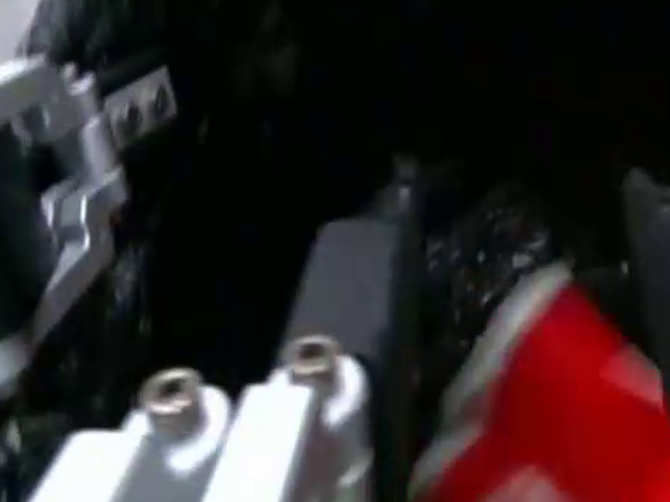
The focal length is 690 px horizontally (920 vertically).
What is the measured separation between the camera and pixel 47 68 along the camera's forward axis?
0.176 meters

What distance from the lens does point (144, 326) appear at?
0.220 meters

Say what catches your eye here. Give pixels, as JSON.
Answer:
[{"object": "red-and-white snack wrapper", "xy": [549, 463]}]

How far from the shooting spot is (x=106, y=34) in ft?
0.685

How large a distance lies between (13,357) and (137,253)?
0.065 metres

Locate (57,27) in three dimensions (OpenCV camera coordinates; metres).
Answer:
(-0.074, -0.046, 0.203)

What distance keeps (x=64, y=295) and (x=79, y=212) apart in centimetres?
1.5

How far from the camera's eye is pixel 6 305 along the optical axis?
0.501 feet

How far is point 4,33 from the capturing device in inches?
20.39

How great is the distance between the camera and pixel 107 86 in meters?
0.201

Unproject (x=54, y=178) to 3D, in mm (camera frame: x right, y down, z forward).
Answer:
(-67, -14, 183)

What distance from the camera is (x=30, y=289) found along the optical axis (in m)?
0.159

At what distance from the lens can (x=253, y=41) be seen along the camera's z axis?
238mm
